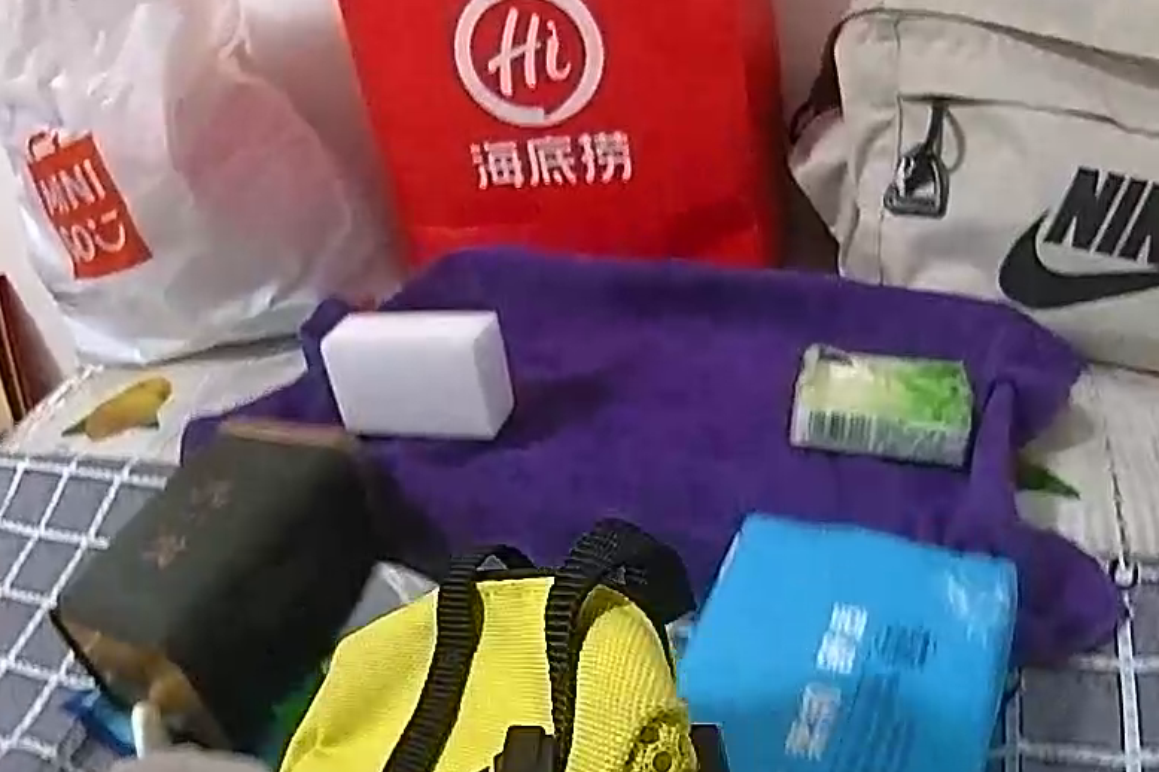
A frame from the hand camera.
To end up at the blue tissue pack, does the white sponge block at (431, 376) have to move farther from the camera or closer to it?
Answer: closer
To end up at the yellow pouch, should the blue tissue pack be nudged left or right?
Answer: left
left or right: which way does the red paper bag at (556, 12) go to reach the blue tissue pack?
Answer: right
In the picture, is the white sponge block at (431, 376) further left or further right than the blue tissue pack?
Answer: left
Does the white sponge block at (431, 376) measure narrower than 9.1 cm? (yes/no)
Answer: yes
